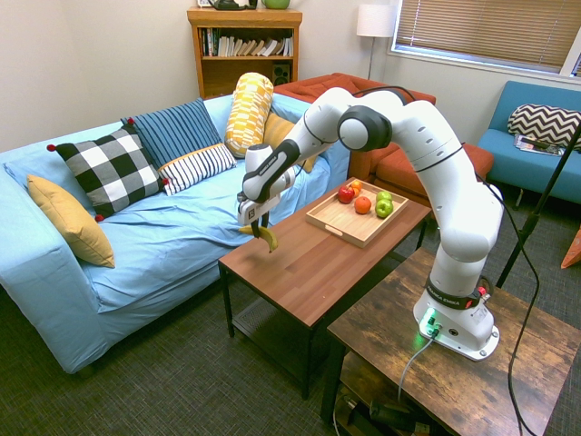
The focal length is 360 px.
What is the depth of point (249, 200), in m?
1.203
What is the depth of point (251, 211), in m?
1.215
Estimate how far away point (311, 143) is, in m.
0.946
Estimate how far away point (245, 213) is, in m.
1.190
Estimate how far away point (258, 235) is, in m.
1.312
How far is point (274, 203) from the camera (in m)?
1.314
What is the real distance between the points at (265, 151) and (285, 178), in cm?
11.2
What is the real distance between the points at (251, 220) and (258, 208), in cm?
4.7
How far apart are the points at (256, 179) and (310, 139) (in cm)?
20.5
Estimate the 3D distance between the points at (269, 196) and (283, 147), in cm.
16.4
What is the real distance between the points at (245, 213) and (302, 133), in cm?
37.0
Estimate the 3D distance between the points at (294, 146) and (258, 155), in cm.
21.2
